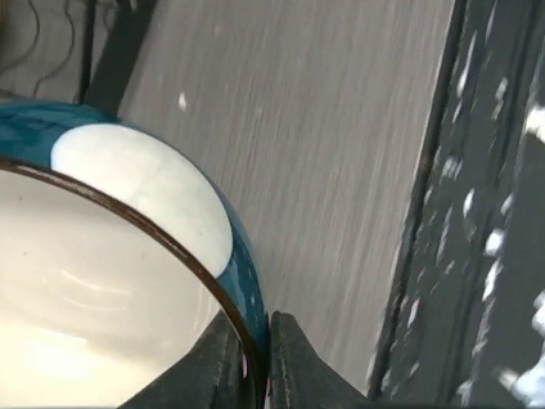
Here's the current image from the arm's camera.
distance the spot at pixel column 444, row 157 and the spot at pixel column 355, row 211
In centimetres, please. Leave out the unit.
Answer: 7.6
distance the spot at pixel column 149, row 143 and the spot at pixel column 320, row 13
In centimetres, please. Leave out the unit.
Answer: 36.1
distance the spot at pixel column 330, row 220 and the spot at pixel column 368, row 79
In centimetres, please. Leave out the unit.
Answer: 11.3
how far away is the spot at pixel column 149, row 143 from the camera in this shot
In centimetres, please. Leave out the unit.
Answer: 12.1
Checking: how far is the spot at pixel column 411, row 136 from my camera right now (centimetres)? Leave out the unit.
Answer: 42.5
